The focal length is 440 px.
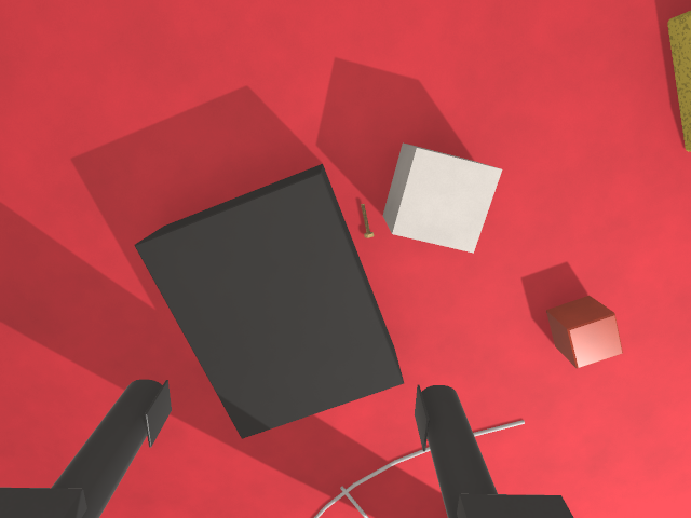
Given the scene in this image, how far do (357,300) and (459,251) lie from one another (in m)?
0.10

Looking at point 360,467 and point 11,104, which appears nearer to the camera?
point 11,104

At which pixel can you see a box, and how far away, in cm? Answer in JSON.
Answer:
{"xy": [274, 302], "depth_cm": 29.3}

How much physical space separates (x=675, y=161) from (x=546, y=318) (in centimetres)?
14.9

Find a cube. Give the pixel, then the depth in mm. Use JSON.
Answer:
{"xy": [439, 198], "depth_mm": 273}

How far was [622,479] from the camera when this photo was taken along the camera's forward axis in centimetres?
41.6

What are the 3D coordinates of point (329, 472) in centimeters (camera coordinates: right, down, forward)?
(-1.4, 19.6, 40.4)

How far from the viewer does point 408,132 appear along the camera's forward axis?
1.030 feet

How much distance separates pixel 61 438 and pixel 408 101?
40.4 cm

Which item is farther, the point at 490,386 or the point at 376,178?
the point at 490,386

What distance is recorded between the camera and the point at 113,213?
32.6 centimetres

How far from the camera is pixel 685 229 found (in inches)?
13.46

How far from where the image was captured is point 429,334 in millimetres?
363

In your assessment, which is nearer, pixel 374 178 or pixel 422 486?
pixel 374 178

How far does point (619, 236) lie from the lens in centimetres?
34.2

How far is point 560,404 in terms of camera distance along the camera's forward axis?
388mm

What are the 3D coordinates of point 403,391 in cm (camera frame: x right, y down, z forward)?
(5.0, 11.4, 38.0)

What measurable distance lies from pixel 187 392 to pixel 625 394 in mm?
382

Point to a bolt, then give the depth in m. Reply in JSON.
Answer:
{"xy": [366, 222], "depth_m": 0.328}

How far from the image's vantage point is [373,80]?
0.30 meters
